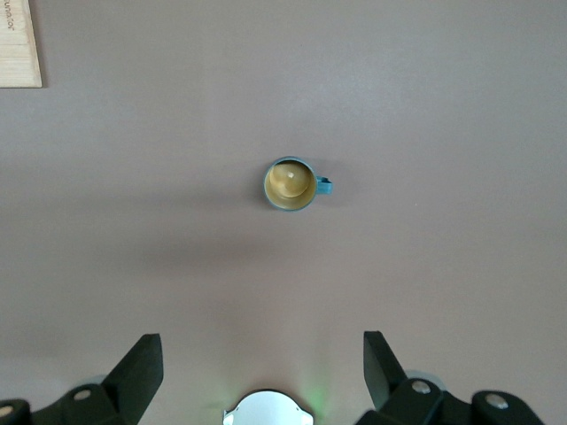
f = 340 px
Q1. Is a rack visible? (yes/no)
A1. No.

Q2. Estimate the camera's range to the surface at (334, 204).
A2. 0.616 metres.

